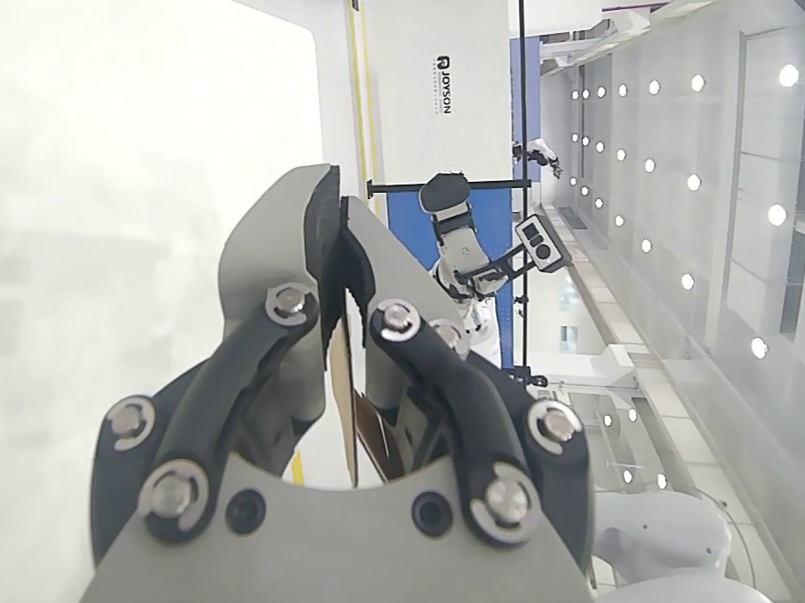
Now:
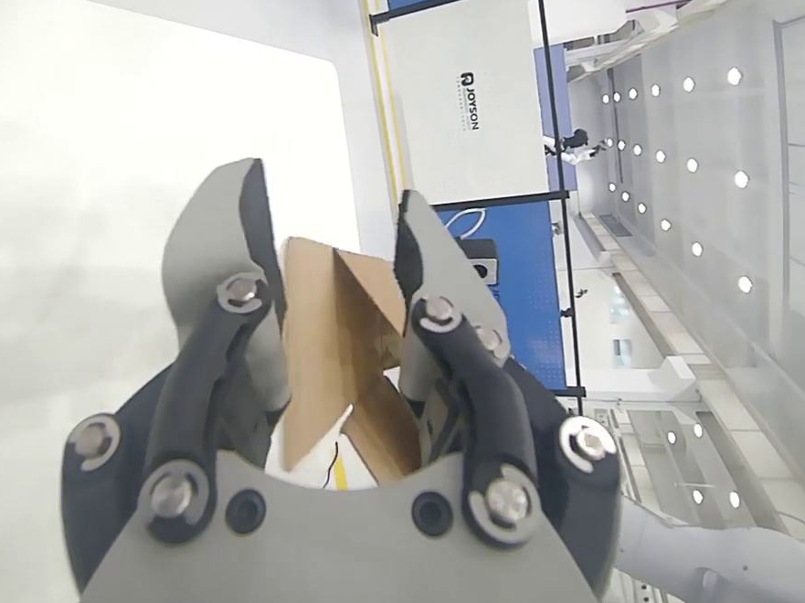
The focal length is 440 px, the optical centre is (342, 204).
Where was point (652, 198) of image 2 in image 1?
[610, 194]
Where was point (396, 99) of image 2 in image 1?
[372, 76]
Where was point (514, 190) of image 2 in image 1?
[479, 176]
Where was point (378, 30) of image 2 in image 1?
[359, 5]
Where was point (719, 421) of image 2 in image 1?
[652, 407]
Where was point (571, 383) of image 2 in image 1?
[518, 363]
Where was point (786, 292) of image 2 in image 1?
[724, 291]
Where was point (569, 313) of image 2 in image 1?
[522, 299]
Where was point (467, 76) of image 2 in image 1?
[443, 59]
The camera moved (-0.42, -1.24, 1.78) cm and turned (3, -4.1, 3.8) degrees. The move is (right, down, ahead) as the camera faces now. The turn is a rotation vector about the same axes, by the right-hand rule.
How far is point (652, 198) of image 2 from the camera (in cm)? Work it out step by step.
Match in image 1: (610, 194)
Lens distortion: too large to triangulate
Depth ≈ 665.2 cm
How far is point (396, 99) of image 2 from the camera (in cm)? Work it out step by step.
Match in image 1: (372, 76)
Lens distortion: small
Without the rotation = (372, 76) rotated by (-3, 4.1, -3.8) degrees = (395, 97)
Disparity in y = 97 - 99 = -2 px, too small to triangulate
Depth ≈ 325.5 cm
